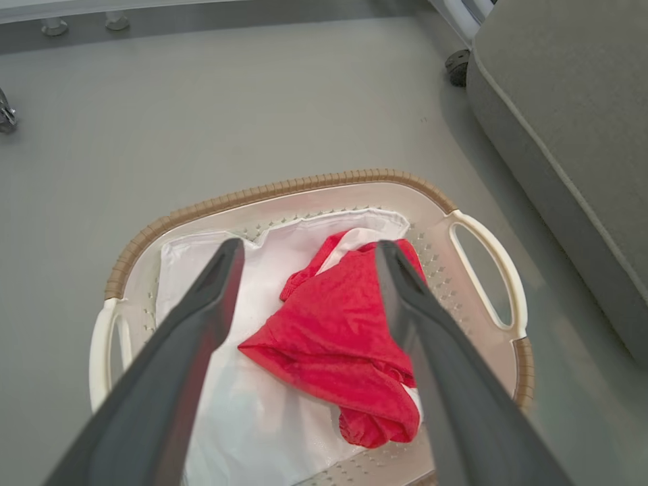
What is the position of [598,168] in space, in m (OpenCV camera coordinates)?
(0.297, -0.081, 0.364)

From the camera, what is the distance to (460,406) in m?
0.062

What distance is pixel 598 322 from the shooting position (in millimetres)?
471

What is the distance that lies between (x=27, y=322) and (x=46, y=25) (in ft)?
1.537

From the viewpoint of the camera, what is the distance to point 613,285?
1.321 feet

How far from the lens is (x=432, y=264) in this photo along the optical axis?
1.091ft

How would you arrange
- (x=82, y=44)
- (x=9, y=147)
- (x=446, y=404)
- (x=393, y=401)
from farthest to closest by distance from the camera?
(x=82, y=44) > (x=9, y=147) > (x=393, y=401) > (x=446, y=404)

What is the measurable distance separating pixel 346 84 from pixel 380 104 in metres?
0.067

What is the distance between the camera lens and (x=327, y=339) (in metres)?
0.280

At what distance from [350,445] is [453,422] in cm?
26.2

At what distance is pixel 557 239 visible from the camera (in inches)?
18.25

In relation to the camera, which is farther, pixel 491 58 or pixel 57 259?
pixel 491 58

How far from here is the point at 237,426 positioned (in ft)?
0.885

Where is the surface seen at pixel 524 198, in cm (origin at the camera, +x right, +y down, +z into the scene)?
(31.4, -7.1, 53.3)

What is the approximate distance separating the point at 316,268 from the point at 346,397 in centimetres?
13.1

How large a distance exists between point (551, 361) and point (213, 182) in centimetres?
49.5

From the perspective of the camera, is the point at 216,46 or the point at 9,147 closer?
the point at 9,147

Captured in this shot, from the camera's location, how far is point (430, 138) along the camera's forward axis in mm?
543

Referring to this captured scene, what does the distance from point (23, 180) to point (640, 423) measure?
83.7 centimetres

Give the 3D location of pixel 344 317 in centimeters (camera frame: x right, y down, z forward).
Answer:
(1.7, 6.3, 28.5)

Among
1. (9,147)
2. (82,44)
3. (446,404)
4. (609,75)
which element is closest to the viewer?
(446,404)

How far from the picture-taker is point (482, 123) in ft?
1.668
